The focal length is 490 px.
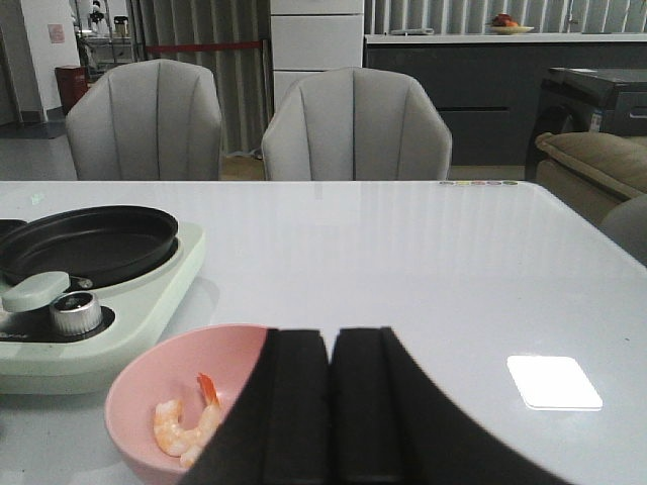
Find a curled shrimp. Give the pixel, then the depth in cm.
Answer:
(187,424), 34.1 cm

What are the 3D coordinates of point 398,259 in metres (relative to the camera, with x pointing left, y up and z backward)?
(-0.090, -0.034, -0.621)

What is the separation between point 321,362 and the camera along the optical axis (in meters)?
0.096

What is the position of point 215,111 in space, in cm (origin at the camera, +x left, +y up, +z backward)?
(32.7, 35.3, -145.6)

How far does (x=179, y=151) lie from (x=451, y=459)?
157.2cm

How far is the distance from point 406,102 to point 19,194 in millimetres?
888

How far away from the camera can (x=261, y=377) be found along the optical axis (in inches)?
3.57

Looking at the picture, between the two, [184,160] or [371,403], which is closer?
[371,403]

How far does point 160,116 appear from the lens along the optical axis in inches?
60.79

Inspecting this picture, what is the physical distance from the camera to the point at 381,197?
2.794ft

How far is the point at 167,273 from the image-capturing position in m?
0.459

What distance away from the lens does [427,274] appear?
58.3 centimetres

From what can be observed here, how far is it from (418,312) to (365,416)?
433 millimetres

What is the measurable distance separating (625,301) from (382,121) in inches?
34.02

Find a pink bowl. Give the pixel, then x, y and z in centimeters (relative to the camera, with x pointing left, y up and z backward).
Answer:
[153, 389], at (12.0, -10.8, -34.2)

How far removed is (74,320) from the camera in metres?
0.364

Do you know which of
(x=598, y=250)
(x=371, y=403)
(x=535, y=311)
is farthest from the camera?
(x=598, y=250)

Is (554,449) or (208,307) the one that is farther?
(208,307)

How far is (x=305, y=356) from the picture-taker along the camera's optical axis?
0.319 feet
